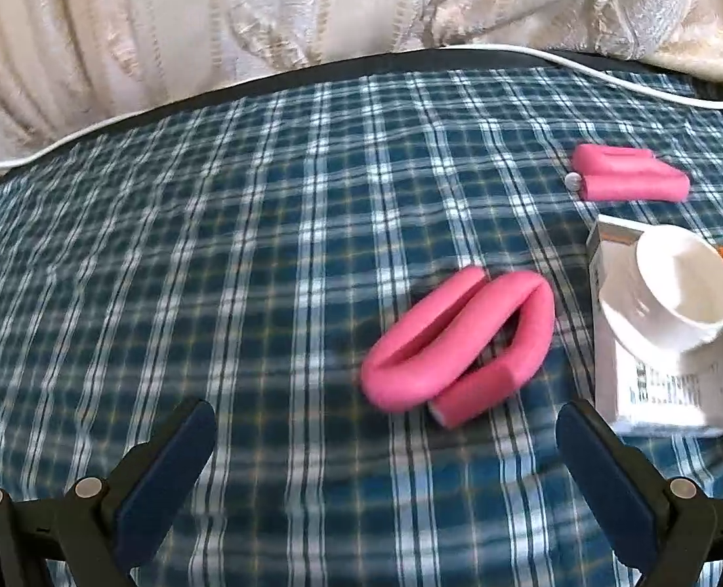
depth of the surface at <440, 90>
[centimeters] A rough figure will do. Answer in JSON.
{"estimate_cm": 28}
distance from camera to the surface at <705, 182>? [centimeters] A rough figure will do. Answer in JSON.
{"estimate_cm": 20}
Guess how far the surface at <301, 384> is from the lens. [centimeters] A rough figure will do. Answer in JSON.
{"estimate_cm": 16}
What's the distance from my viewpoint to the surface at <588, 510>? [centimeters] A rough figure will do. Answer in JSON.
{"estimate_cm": 11}
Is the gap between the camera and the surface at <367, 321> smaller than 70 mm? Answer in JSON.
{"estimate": false}
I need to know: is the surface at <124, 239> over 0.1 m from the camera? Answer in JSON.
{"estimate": true}
